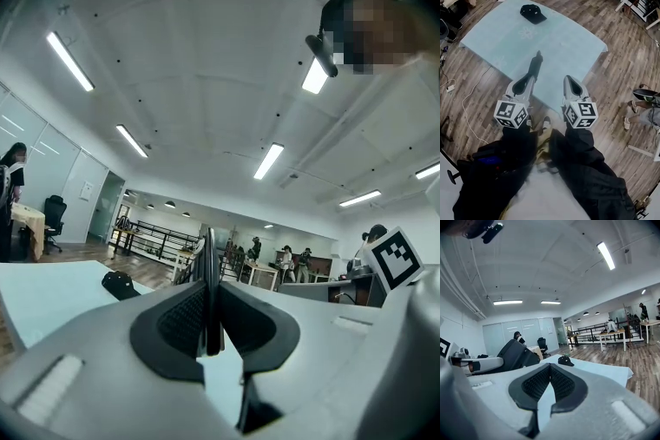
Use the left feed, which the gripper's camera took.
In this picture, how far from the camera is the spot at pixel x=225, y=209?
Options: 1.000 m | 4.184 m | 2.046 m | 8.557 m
4.184 m
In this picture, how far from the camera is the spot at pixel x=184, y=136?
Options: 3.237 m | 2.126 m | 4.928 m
3.237 m
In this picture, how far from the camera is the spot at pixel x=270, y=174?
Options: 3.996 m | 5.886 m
3.996 m
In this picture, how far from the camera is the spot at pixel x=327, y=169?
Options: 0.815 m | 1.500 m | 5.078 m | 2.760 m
2.760 m
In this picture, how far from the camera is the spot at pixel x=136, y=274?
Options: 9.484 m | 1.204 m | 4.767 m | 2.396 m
2.396 m
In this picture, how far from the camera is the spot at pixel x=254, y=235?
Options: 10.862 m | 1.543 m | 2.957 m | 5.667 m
5.667 m
